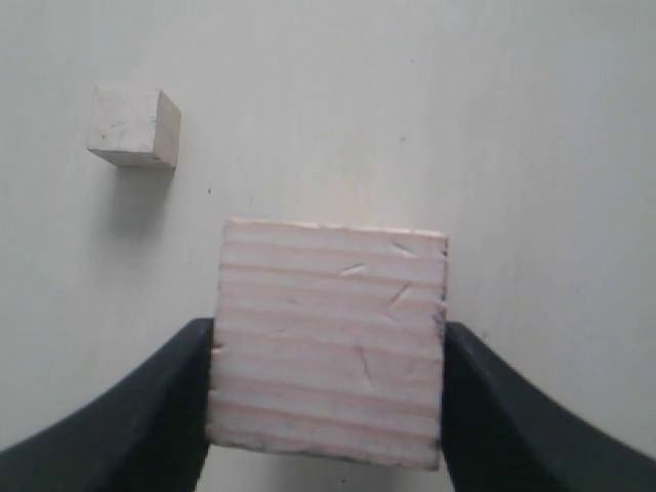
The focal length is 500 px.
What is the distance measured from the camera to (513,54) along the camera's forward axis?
32.5cm

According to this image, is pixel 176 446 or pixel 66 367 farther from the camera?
pixel 66 367

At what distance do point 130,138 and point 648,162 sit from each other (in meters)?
0.308

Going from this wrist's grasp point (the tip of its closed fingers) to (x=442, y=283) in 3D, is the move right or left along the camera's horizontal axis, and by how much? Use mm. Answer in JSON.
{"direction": "right", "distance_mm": 21}

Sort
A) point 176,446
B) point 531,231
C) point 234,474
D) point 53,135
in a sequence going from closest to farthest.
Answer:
1. point 234,474
2. point 176,446
3. point 531,231
4. point 53,135

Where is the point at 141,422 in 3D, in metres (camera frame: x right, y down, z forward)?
(-0.027, 0.029, 0.074)

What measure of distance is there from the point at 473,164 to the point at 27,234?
28.5 cm

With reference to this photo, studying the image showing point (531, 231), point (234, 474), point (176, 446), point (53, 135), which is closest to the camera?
point (234, 474)

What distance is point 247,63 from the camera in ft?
1.092

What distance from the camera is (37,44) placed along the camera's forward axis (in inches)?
13.46

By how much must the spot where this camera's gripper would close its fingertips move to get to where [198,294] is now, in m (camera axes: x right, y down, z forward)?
(-0.081, 0.012, 0.193)

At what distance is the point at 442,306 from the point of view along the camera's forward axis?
10.0 cm

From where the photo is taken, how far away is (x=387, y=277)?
0.102 metres

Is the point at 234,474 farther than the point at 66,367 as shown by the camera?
No

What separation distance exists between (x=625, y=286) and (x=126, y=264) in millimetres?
303

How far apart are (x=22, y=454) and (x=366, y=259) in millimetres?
65

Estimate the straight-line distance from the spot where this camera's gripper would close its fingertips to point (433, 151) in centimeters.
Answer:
22.3

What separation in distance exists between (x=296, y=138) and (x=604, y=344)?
0.222 m

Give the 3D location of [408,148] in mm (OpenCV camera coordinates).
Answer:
(52, -48, 320)

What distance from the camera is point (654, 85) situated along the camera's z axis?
317 mm

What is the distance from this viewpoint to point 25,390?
1.017ft

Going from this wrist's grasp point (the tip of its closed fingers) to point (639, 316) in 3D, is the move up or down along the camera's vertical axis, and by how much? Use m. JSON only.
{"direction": "down", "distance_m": 0.022}

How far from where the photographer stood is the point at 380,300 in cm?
10.1

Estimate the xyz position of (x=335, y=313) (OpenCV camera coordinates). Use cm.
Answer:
(0.2, 1.8, 10.2)

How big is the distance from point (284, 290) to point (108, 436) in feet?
0.141

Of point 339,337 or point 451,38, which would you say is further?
point 451,38

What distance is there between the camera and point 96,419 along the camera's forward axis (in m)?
0.074
